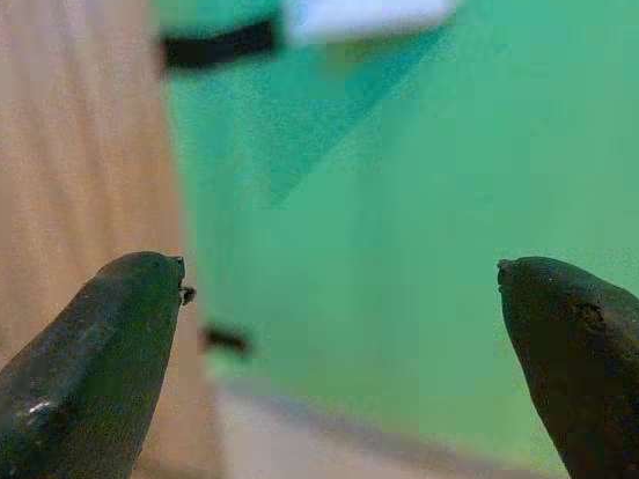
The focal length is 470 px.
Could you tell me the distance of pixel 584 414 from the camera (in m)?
0.074

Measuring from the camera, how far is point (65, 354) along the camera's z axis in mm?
62

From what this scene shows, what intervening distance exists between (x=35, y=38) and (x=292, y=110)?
39.3cm

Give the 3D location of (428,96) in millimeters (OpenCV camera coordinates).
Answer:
(39, -51, 167)

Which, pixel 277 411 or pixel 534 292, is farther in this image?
pixel 277 411

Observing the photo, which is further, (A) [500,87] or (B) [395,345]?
(B) [395,345]

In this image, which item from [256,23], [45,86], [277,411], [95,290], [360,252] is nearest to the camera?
[95,290]

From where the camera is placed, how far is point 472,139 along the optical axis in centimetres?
16.9

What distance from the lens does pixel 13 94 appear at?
487 mm

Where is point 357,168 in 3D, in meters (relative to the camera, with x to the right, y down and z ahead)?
(0.015, -0.029, 0.188)

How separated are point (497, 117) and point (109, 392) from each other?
0.148m

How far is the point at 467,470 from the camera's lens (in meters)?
0.237

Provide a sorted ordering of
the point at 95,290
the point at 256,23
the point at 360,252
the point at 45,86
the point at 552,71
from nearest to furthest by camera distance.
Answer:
the point at 95,290 < the point at 552,71 < the point at 256,23 < the point at 360,252 < the point at 45,86

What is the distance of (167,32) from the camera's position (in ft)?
0.627

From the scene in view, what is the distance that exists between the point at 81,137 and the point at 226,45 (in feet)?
1.165

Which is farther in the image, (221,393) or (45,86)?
(45,86)

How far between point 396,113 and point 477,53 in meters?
0.034

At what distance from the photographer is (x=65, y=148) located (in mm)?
489

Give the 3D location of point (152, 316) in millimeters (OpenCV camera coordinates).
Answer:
(-29, 13, 80)

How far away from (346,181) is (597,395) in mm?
134

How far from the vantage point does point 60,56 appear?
437 millimetres

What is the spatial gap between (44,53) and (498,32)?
1.489 ft

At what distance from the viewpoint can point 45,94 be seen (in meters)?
0.467
